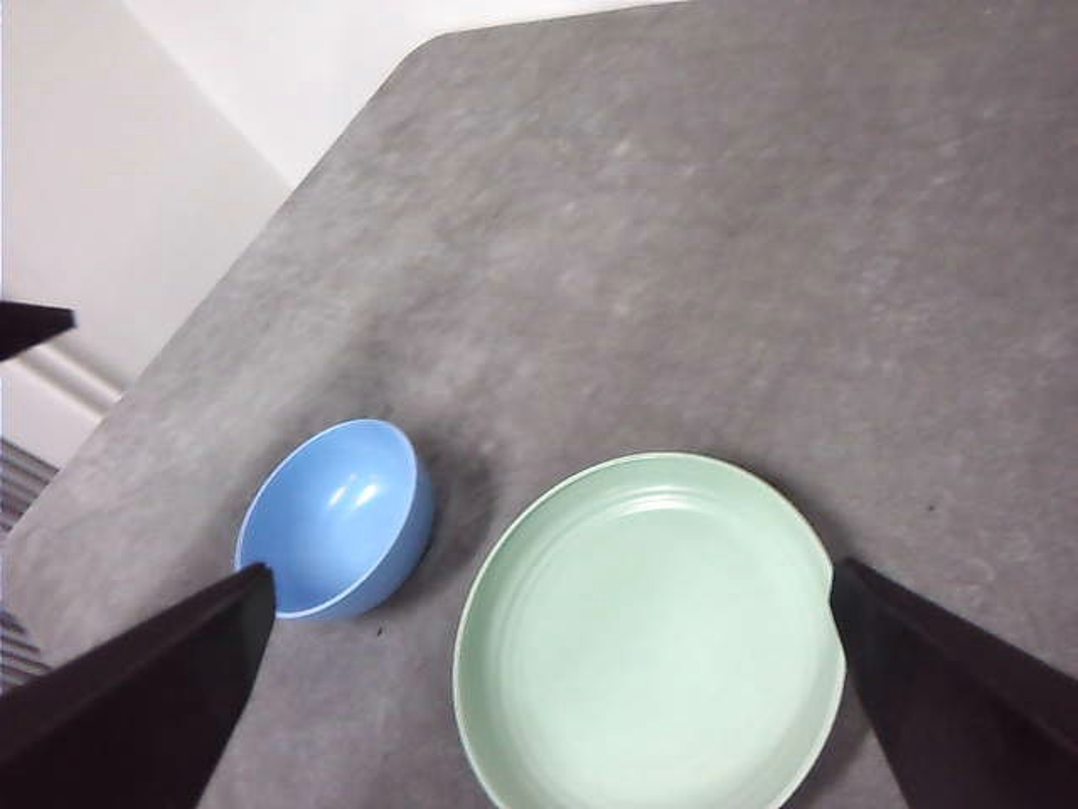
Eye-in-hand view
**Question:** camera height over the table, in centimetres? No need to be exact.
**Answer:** 36

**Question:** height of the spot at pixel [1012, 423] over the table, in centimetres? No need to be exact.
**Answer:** 0

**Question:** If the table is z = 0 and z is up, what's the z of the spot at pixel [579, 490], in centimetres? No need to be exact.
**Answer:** 2

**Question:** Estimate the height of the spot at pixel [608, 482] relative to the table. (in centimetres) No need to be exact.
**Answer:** 2

